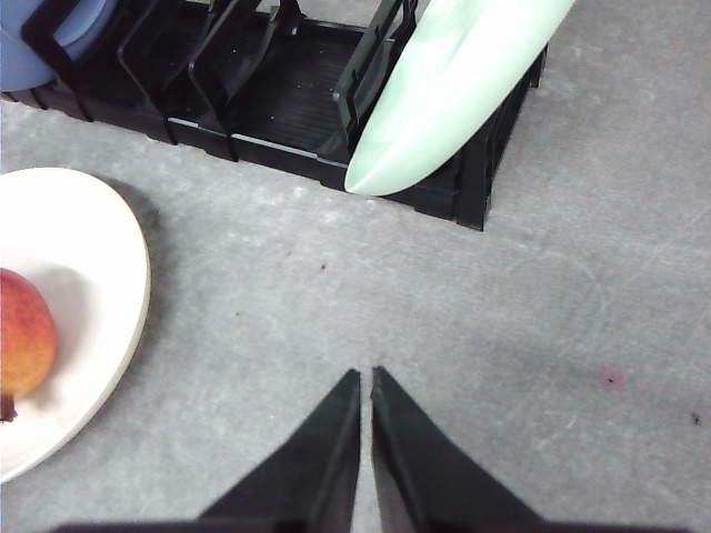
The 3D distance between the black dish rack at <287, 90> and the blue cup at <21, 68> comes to 17.4 cm.
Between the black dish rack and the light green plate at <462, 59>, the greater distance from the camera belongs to the black dish rack.
